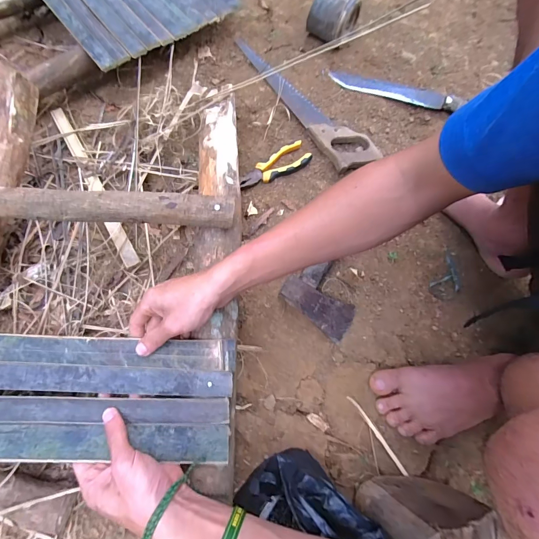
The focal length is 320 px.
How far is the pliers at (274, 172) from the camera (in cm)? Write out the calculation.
Opposite edges: (240, 188), (311, 152)
Physical size across the view ≈ 15.1 cm
Size in the image = √((311 − 240)² + (188 − 152)²) = 80 px
Depth = focal length × physical size / size in the image = 320 × 15.1 / 80 = 60.4 cm
